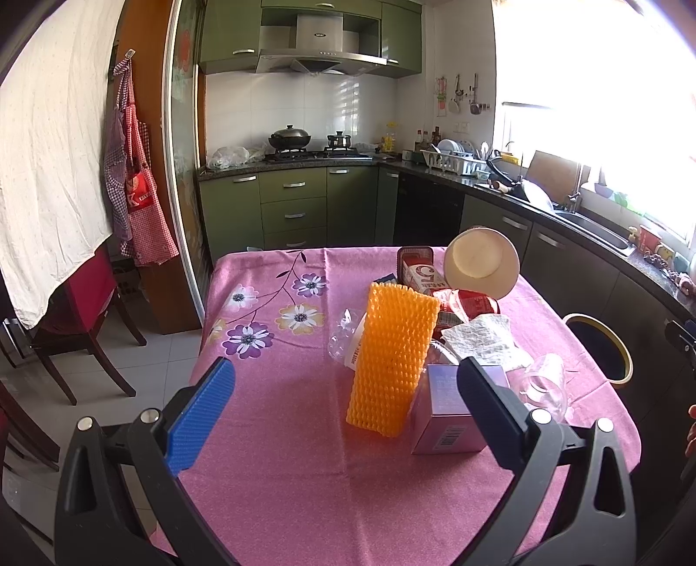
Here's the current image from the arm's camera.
Along the camera's viewing axis, the surface at (395,181) is 169.1 cm out.
Seen from the camera, the surface at (284,400) lies at a depth of 27.1 cm.
The z-distance from the camera to the surface at (509,188) is 101.9 cm.
